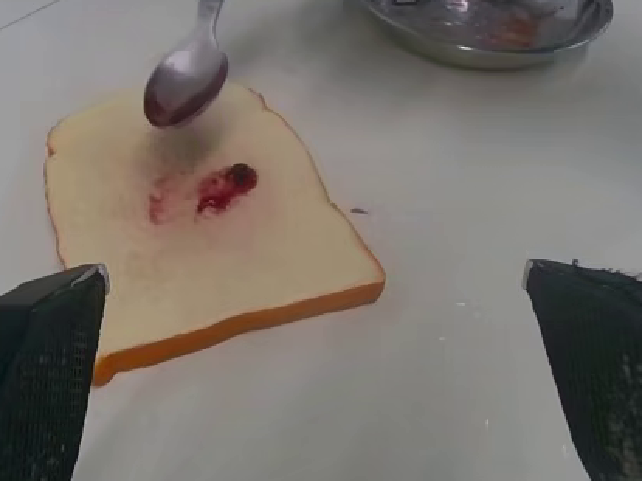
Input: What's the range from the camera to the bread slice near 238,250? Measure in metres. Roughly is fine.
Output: 0.24 metres
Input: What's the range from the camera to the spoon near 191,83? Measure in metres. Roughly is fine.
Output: 0.26 metres
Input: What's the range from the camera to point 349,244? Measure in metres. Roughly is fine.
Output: 0.25 metres
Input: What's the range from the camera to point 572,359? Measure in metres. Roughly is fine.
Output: 0.09 metres
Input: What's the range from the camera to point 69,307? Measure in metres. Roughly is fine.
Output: 0.08 metres
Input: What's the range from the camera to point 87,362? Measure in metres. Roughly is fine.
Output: 0.09 metres
